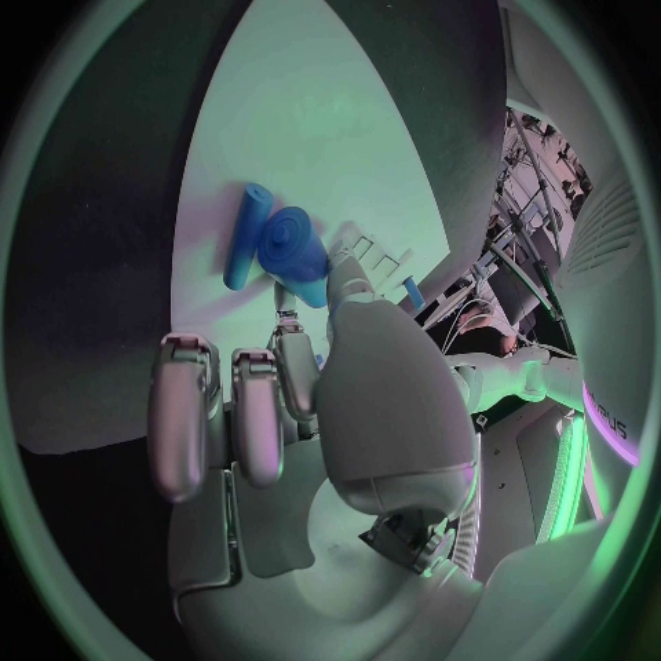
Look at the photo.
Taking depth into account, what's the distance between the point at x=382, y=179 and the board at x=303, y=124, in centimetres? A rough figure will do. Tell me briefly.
Measured point to point, the point at x=382, y=179 and the board at x=303, y=124 are 7 cm apart.
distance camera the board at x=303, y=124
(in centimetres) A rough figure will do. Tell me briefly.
In camera coordinates, the board at x=303, y=124 has a depth of 6 cm.
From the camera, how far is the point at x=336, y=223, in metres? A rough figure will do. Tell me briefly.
From where the picture was taken, the point at x=336, y=223 is about 0.13 m away.
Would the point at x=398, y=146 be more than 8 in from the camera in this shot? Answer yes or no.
no
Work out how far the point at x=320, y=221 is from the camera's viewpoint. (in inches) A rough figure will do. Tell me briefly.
Looking through the camera, the point at x=320, y=221 is about 5 in away.
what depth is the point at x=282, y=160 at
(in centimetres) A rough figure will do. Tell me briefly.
The estimated depth of the point at x=282, y=160 from the camera is 7 cm.
